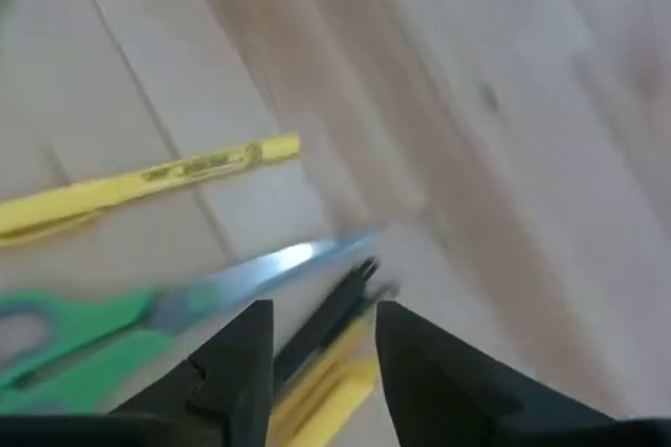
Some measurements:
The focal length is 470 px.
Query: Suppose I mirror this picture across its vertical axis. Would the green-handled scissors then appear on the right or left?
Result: right
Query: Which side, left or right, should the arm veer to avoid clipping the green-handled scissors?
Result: right
